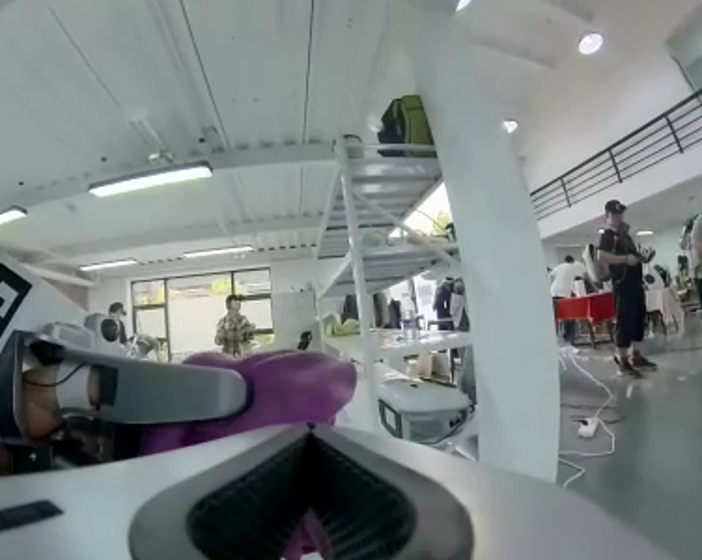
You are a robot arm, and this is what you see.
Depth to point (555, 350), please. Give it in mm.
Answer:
930 millimeters
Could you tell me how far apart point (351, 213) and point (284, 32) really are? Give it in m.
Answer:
1.298 meters
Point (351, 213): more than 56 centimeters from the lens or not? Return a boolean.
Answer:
True
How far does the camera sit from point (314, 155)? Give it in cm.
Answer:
256.6 centimeters
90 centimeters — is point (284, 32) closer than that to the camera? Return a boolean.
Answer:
False
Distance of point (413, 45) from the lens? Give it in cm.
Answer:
120.3 centimeters
